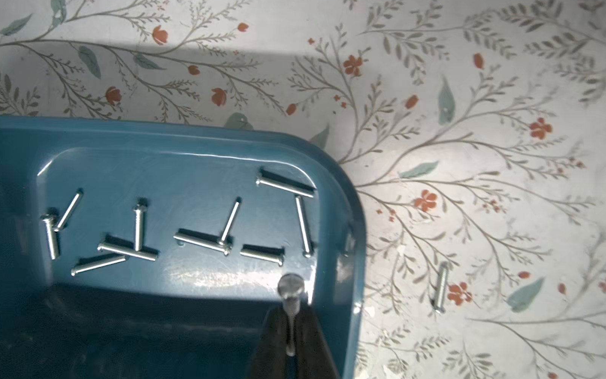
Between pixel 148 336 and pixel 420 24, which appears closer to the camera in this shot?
pixel 420 24

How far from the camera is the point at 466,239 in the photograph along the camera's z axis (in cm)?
20.2

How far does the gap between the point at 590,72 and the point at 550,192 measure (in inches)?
3.21

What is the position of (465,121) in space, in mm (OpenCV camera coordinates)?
(117, -46, 186)

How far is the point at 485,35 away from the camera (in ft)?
0.580

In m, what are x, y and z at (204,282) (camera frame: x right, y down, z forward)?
(-0.079, 0.069, 0.205)

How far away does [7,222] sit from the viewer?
17.4 centimetres

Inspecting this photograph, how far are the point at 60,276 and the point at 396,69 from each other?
0.983ft

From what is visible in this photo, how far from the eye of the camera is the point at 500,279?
0.208 meters

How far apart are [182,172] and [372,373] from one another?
0.217m

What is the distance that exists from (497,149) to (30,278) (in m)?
0.364

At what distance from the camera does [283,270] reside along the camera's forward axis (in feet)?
0.666

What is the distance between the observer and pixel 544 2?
0.173m

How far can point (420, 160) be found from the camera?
0.625 ft

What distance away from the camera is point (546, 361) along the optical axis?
22.1cm

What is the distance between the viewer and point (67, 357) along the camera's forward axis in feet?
0.609

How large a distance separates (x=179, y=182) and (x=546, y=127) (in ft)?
0.889

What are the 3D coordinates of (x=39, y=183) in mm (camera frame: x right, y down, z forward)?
(-201, -4, 186)

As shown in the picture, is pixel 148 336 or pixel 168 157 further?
pixel 148 336

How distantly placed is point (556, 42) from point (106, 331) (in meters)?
0.392
